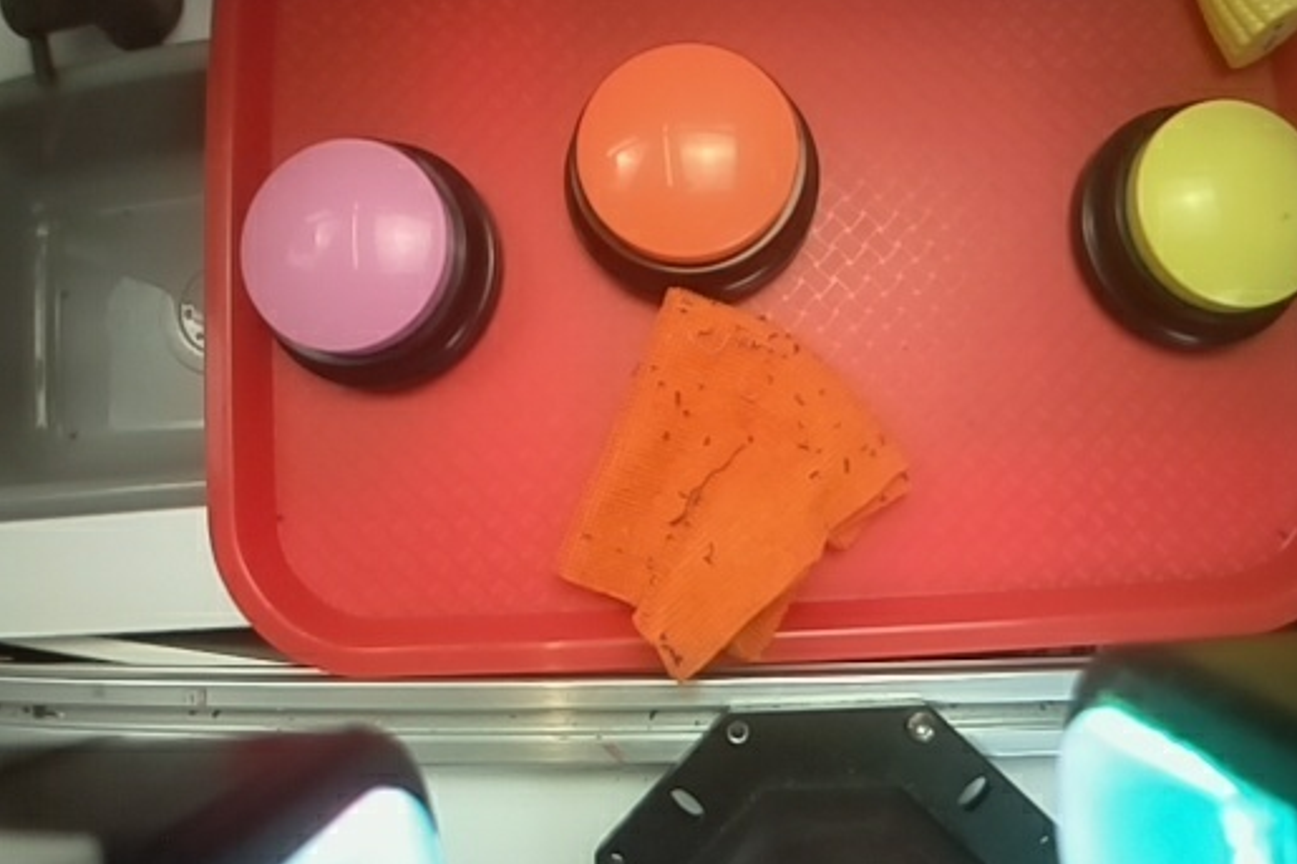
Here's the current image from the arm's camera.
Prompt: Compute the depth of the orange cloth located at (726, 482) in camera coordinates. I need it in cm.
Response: I'd estimate 26.7 cm.

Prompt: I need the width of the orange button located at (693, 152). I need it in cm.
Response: 7.5 cm or so.

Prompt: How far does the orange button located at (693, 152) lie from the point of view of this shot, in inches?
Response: It's 10.3 in away.

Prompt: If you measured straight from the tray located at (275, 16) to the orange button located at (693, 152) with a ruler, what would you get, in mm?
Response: I'd say 176 mm.

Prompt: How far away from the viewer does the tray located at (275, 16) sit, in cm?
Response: The depth is 29.2 cm.

